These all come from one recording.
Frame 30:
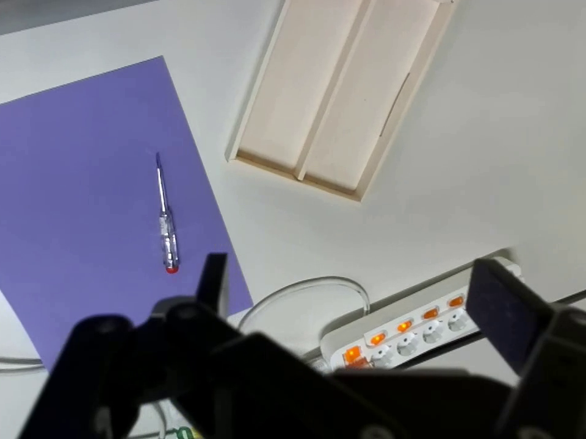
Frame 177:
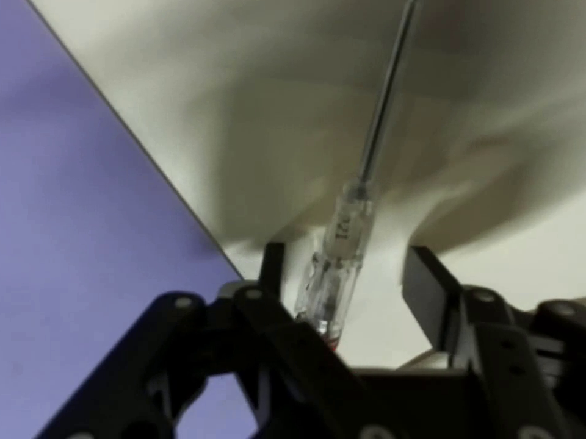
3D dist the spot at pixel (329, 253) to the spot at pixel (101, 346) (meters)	0.101
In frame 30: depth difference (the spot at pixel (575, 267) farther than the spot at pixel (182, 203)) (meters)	0.247
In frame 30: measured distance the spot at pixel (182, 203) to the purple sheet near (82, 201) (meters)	0.108
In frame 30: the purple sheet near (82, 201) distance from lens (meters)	0.478
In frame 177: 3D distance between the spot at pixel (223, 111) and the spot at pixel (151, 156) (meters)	0.029
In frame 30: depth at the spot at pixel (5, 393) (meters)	0.521
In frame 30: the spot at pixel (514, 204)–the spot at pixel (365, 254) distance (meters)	0.241
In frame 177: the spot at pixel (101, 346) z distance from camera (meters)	0.177
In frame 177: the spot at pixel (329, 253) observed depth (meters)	0.159
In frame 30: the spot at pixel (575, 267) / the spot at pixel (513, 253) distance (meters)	0.139
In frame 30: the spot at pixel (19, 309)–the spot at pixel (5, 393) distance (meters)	0.116
